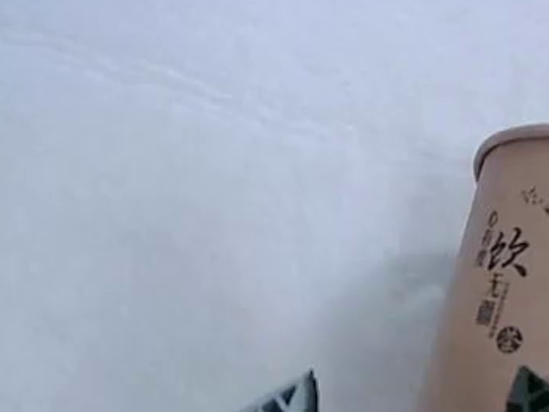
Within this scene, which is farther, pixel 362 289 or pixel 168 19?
pixel 168 19

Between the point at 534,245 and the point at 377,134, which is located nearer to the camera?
the point at 534,245

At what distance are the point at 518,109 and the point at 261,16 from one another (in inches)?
3.62

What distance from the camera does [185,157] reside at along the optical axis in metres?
0.227

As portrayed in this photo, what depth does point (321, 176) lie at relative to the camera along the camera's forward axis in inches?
8.42

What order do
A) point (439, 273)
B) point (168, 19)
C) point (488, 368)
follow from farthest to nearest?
point (168, 19), point (439, 273), point (488, 368)

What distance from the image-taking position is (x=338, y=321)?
19.2 centimetres

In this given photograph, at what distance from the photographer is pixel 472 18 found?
22.9 centimetres

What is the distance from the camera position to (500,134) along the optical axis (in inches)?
6.19

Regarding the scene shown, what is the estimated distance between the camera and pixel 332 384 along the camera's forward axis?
0.184m

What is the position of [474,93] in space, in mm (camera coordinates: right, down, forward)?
(61, -34, 216)

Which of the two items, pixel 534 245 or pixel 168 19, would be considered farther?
pixel 168 19

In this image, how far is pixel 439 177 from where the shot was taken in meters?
0.205

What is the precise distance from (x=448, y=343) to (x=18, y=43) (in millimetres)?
190

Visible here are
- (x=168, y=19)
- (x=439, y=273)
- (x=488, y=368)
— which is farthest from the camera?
(x=168, y=19)

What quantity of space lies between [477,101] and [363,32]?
4.6 centimetres

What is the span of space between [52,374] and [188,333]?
0.128 feet

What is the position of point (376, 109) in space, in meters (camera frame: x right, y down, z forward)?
(0.031, -0.030, 0.221)

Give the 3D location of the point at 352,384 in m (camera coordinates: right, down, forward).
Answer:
(0.020, 0.046, 0.183)

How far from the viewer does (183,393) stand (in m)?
0.192

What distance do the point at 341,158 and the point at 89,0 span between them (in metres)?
0.115

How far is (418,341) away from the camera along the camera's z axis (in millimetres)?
184

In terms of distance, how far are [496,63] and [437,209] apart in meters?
0.053
